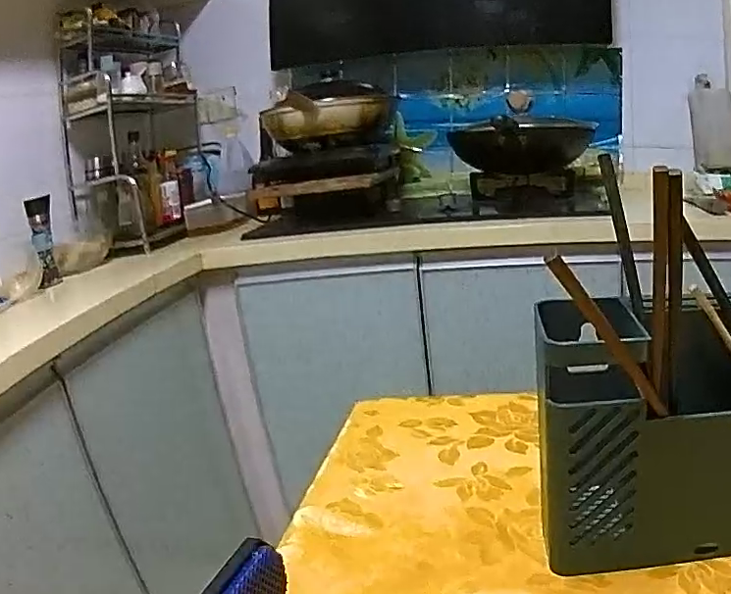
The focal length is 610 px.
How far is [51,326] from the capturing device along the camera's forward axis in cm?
76.6

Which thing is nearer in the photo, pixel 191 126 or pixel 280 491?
pixel 280 491

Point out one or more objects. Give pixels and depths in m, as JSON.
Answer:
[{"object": "green holder", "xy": [696, 465], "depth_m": 0.300}]

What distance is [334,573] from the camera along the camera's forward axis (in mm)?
382

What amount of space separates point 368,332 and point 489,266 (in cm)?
25.6

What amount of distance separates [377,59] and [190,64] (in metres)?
0.553

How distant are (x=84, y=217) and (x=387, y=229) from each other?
76.3 centimetres

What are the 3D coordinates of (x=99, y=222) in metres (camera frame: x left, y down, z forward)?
(0.634, -0.185, 1.319)

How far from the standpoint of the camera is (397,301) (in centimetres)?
109.8

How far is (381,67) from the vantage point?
1.522 metres

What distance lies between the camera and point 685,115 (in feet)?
4.493

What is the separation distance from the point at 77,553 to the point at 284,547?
0.504 m

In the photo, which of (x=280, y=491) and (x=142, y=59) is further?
(x=142, y=59)

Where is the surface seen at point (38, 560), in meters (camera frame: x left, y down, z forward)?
(0.454, 0.312, 0.656)

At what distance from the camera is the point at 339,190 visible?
1.207 m

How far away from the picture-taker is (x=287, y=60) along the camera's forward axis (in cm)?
144.2

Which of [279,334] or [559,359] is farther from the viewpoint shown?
[279,334]

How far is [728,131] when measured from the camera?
1246 mm
